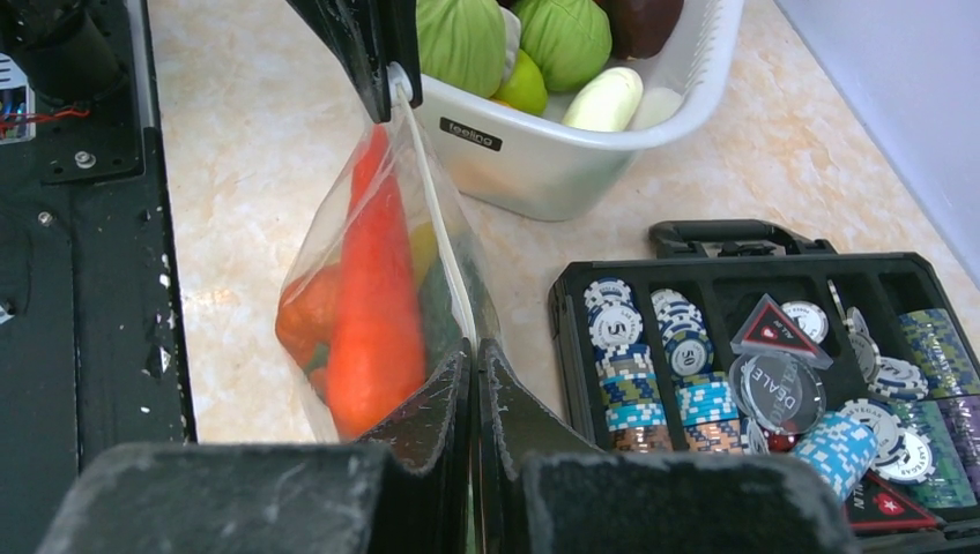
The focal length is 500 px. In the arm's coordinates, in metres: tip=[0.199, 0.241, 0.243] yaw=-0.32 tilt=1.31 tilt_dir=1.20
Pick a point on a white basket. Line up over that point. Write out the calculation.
White basket: at (535, 166)
Going straight down, the gripper lands at: (425, 445)
Error right in the image ≈ 0.061 m
Error up in the image ≈ 0.177 m
Image right, in the arm's axes = (cos(yaw), sin(yaw)) = (cos(-0.32), sin(-0.32)) = (0.949, -0.315)
Image up, in the arm's axes = (-sin(yaw), cos(yaw)) = (0.315, 0.949)
Move = error right * image right + error up * image up = 0.061 * (0.949, -0.315) + 0.177 * (0.315, 0.949) = (0.114, 0.149) m
Target = tip + move = (0.199, 0.241) + (0.114, 0.149) = (0.313, 0.390) m
Length of the move = sqrt(0.114^2 + 0.149^2) = 0.188 m
Lined up before moving (within 0.02 m)? 0.188 >= 0.02, so no
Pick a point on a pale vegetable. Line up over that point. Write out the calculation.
Pale vegetable: at (603, 106)
Going straight down, the gripper lands at: (425, 445)
Error right in the image ≈ 0.134 m
Error up in the image ≈ 0.275 m
Image right, in the arm's axes = (cos(yaw), sin(yaw)) = (cos(-0.32), sin(-0.32)) = (0.949, -0.315)
Image up, in the arm's axes = (-sin(yaw), cos(yaw)) = (0.315, 0.949)
Move = error right * image right + error up * image up = 0.134 * (0.949, -0.315) + 0.275 * (0.315, 0.949) = (0.214, 0.219) m
Target = tip + move = (0.199, 0.241) + (0.214, 0.219) = (0.413, 0.460) m
Length of the move = sqrt(0.214^2 + 0.219^2) = 0.306 m
Lined up before moving (within 0.02 m)? 0.306 >= 0.02, so no
